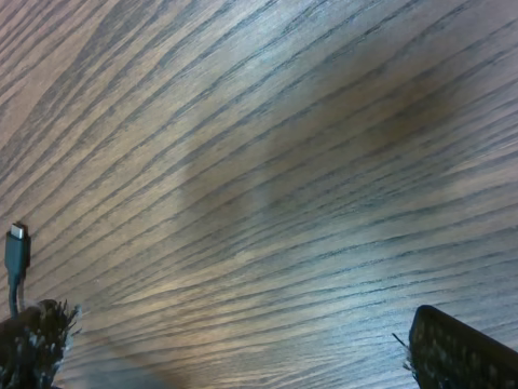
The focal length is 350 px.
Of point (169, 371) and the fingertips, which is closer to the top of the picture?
the fingertips
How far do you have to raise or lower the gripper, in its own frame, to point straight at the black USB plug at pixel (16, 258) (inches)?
2.0in down
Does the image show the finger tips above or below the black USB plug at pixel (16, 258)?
below
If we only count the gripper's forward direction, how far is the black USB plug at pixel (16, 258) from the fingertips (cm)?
10.0cm
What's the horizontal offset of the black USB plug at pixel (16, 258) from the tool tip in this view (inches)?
5.4in left
